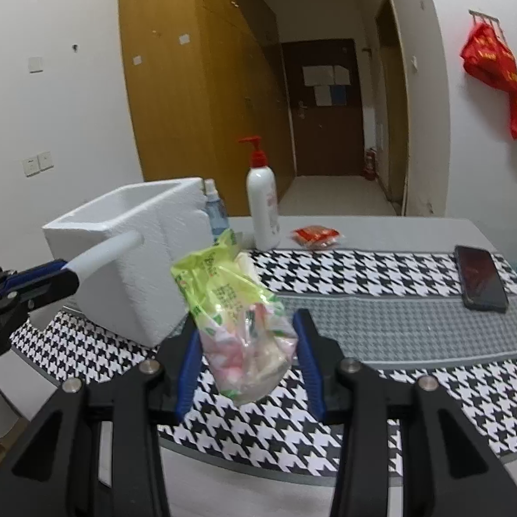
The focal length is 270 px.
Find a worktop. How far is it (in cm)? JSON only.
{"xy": [402, 312], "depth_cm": 29.3}
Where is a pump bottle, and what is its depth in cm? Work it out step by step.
Position in the image: (264, 206)
Opposite edges: (247, 195), (277, 190)
Size in pixels = sqrt((277 - 247)^2 + (195 - 190)^2) = 30 px
Real size ≈ 5.3 cm
Distance = focal length * real size / size in pixels = 270 * 5.3 / 30 = 47.7 cm
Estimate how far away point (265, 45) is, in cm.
235.2
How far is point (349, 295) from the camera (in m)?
0.34
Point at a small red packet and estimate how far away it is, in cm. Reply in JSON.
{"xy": [316, 237], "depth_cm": 45.7}
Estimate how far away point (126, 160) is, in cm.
155.1
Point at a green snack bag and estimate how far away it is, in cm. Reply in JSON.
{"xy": [235, 312], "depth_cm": 10.8}
